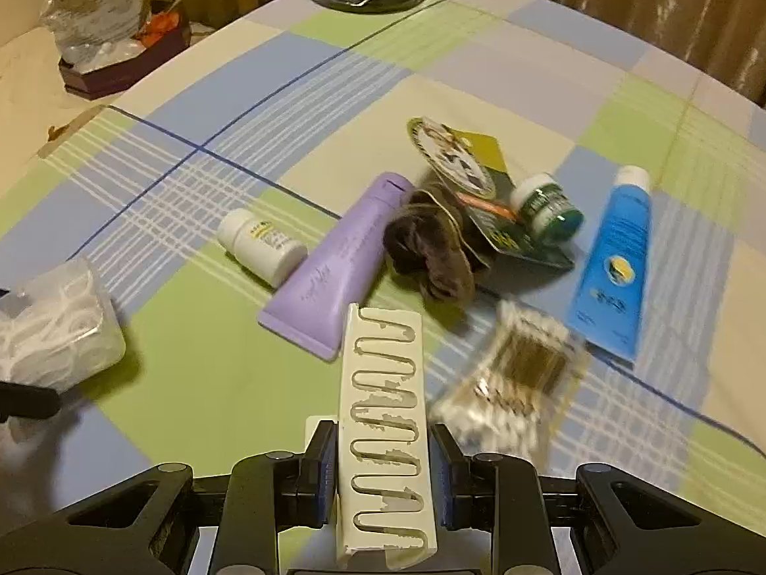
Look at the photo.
If a laser pointer's dot moved from the cotton swab pack at (517, 383) to the white pill bottle at (260, 247) on a screen displaying this picture, would it travel left or right? left
After swapping the purple tube at (346, 264) with the blue tube at (616, 264), is the purple tube at (346, 264) on the left or right side of the blue tube at (616, 264), as seen by the camera? right
If a cover slid in from the right edge of the image, would the brown scrunchie at (432, 251) be hidden after or before the green jar at (547, 208)? after
